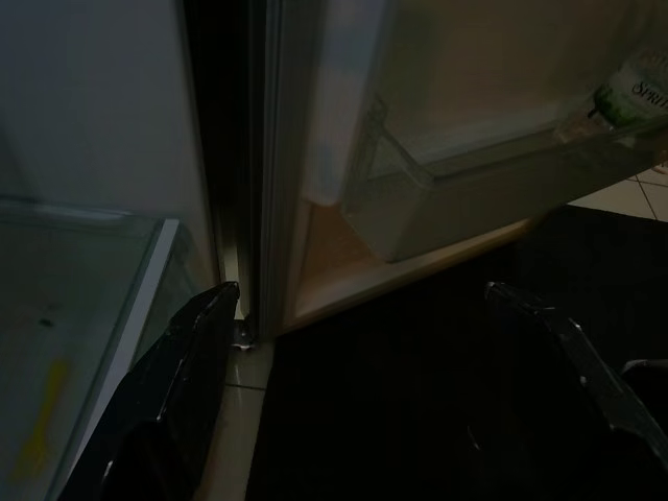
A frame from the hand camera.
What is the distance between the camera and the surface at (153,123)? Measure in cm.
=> 27.2
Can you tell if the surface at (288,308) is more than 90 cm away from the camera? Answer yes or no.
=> no
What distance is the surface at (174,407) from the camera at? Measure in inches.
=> 2.7
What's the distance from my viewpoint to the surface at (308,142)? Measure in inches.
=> 11.8
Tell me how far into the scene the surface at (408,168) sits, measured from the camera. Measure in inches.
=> 12.5
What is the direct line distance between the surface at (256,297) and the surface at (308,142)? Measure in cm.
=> 24.8
